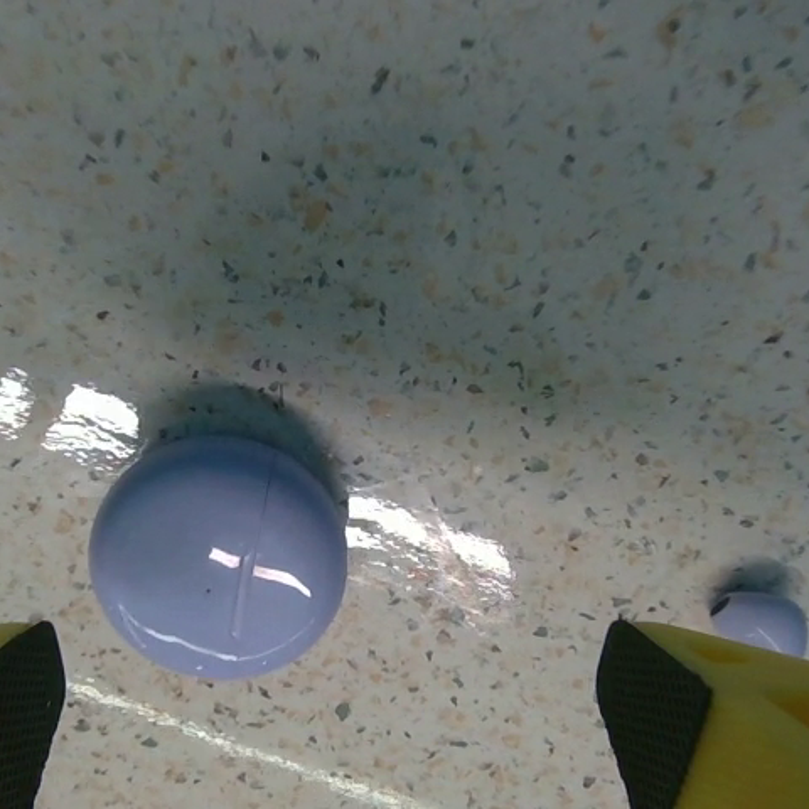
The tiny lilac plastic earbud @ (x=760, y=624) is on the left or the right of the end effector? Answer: right
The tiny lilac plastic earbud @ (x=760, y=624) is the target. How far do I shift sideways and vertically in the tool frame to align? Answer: 8.6 cm to the right / 2.3 cm down
